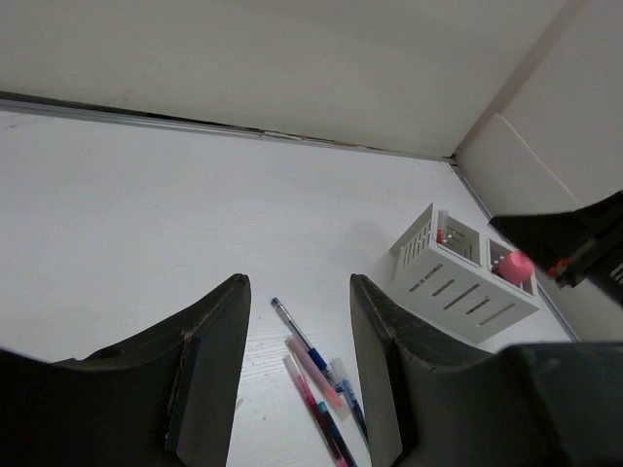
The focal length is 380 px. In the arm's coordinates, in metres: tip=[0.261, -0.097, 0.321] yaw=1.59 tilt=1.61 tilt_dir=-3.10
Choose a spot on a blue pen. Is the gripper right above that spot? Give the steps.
Blue pen: at (277, 305)
Where the gripper would land: (184, 453)
Offset right in the image ≈ 0.083 m
Offset up in the image ≈ 0.182 m
Image right, in the arm's axes = (cos(yaw), sin(yaw)) = (cos(1.59), sin(1.59)) = (-0.019, 1.000)
Image up, in the arm's axes = (-sin(yaw), cos(yaw)) = (-1.000, -0.019)
Move = offset right · image right + offset up · image up = 0.083 · (-0.019, 1.000) + 0.182 · (-1.000, -0.019) = (-0.184, 0.080) m
Goal = tip + move = (0.261, -0.097) + (-0.184, 0.080) = (0.077, -0.017) m
Length of the move = √((-0.184)² + 0.080²) = 0.201 m
Lined up (within 0.02 m)? 0.201 ≥ 0.02, so no
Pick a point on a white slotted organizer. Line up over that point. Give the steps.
White slotted organizer: at (446, 281)
Where the gripper would land: (184, 453)
Offset right in the image ≈ 0.305 m
Offset up in the image ≈ 0.227 m
Image right, in the arm's axes = (cos(yaw), sin(yaw)) = (cos(1.59), sin(1.59)) = (-0.019, 1.000)
Image up, in the arm's axes = (-sin(yaw), cos(yaw)) = (-1.000, -0.019)
Move = offset right · image right + offset up · image up = 0.305 · (-0.019, 1.000) + 0.227 · (-1.000, -0.019) = (-0.233, 0.301) m
Goal = tip + move = (0.261, -0.097) + (-0.233, 0.301) = (0.028, 0.204) m
Length of the move = √((-0.233)² + 0.301²) = 0.381 m
Lined up before the move (within 0.02 m)? 0.381 ≥ 0.02, so no
